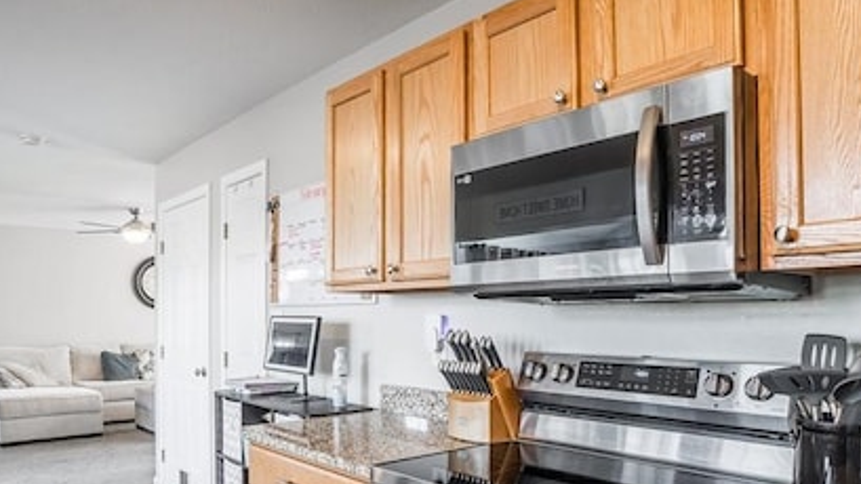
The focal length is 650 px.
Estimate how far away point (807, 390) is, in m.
1.271
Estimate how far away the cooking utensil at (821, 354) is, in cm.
138.8
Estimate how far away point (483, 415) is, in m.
1.975
